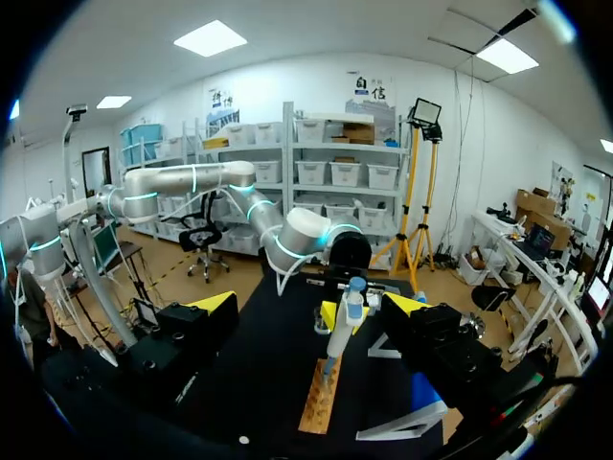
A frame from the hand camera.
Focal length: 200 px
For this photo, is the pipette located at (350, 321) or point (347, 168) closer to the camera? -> the pipette located at (350, 321)
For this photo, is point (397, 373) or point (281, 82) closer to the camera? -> point (397, 373)
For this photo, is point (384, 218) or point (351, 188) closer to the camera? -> point (351, 188)
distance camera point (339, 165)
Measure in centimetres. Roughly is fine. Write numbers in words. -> one hundred eighty-one centimetres
